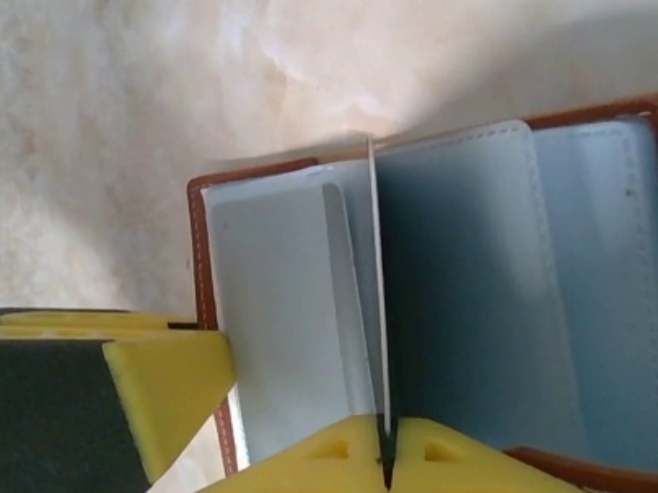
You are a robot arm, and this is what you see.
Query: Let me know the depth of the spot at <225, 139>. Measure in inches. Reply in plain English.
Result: The spot at <225, 139> appears at a camera distance of 7.3 in.
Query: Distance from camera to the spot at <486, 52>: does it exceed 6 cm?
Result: yes
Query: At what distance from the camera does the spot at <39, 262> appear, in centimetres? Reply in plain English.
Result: Measured from the camera, the spot at <39, 262> is 33.8 cm away.
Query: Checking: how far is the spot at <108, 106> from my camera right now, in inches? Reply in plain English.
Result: Looking through the camera, the spot at <108, 106> is about 9.6 in away.
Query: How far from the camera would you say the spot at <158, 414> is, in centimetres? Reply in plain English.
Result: In this image, the depth of the spot at <158, 414> is roughly 16.2 cm.
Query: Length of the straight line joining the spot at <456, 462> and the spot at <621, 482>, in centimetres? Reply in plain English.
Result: The estimated distance from the spot at <621, 482> to the spot at <456, 462> is 2.0 cm.
